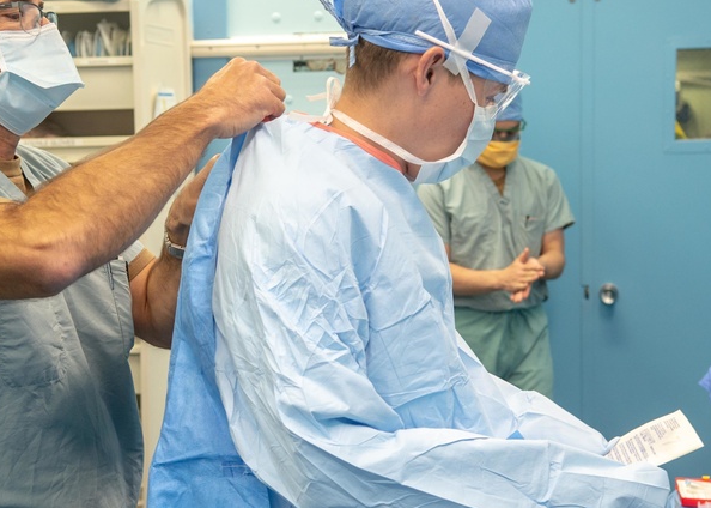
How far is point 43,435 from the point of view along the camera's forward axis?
1.39m

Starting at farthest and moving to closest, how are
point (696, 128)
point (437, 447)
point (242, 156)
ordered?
point (696, 128) > point (242, 156) > point (437, 447)

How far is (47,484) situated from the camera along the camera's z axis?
1393mm

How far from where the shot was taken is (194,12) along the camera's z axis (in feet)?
12.1

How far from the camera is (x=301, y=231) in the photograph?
3.75ft

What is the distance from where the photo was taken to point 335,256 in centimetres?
115

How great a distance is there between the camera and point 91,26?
11.5 ft

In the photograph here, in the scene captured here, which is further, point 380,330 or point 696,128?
point 696,128

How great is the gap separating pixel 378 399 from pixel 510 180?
2.50 metres

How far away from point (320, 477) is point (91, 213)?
403mm

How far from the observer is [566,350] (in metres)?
4.08

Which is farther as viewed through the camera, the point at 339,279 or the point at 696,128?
the point at 696,128

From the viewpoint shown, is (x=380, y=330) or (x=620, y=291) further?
(x=620, y=291)

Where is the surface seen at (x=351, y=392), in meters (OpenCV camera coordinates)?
(0.00, 0.15, 1.10)

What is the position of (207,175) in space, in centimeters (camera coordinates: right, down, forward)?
(-20, -11, 139)

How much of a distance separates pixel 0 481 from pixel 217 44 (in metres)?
2.48

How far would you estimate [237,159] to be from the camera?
131 cm

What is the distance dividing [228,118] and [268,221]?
207 mm

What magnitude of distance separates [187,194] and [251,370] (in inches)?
16.6

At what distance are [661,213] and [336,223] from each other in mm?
3022

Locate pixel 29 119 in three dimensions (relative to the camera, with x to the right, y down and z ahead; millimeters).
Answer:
(-478, -197, 1510)

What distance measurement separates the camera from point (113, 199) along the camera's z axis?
121 cm

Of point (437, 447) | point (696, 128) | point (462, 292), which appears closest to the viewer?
point (437, 447)
